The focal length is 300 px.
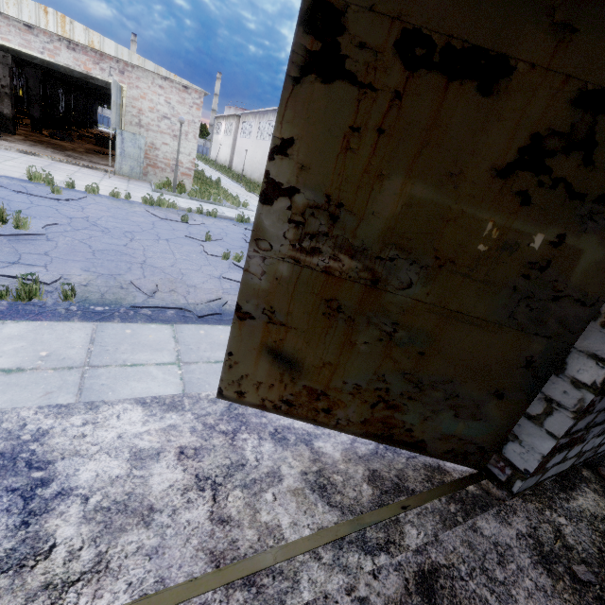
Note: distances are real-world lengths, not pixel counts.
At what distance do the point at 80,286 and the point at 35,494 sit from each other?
377 cm

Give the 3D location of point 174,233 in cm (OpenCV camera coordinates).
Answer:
(-382, -204, 902)

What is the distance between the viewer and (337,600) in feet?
5.94

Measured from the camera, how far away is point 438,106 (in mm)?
1970

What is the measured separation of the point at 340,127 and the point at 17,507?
3242mm

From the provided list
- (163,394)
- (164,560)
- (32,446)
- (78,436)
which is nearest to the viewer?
(164,560)

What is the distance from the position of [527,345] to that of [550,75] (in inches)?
75.7

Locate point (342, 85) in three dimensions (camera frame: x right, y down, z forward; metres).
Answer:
(0.26, -1.41, 1.97)

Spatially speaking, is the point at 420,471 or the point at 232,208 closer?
the point at 420,471

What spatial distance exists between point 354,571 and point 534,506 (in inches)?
83.1

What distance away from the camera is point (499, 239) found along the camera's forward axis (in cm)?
225

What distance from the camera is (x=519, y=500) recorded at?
9.53 feet

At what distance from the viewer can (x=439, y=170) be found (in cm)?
211

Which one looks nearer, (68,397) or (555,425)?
(555,425)

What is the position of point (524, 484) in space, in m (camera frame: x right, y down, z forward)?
(2.06, 1.69, 2.81)

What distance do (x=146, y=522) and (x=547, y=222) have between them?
136 inches

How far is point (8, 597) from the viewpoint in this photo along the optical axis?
4.91 feet

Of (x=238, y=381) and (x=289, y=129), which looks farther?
(x=238, y=381)

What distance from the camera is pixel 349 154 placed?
2109mm

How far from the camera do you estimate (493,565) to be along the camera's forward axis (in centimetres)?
228

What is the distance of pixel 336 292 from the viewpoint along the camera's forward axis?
8.17ft

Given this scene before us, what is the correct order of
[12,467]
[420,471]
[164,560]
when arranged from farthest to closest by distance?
[420,471], [12,467], [164,560]

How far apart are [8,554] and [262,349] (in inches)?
75.5
